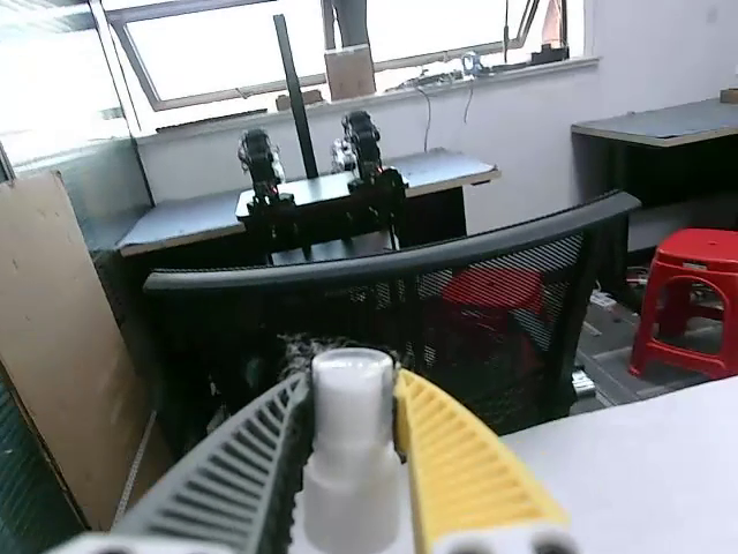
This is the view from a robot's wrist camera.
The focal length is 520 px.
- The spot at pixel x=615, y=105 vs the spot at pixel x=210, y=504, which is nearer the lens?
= spot at pixel x=210, y=504
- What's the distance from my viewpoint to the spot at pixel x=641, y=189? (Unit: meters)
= 2.19
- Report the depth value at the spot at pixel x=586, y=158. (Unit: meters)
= 2.30
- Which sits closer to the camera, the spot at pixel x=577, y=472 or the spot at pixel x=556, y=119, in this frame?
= spot at pixel x=577, y=472
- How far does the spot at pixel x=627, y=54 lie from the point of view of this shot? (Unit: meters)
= 2.19
